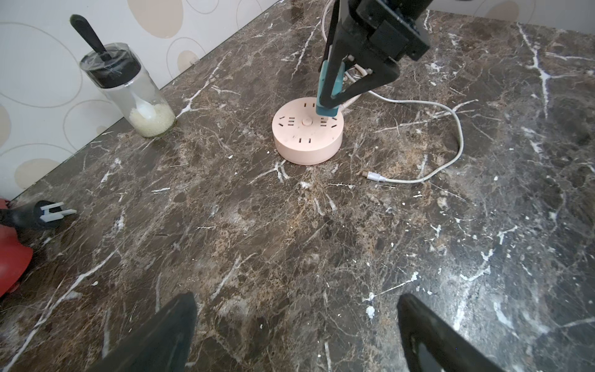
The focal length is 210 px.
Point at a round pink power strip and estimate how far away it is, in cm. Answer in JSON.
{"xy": [306, 133], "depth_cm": 27.9}
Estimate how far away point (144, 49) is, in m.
0.409
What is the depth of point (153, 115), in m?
0.328
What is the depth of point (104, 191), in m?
0.300
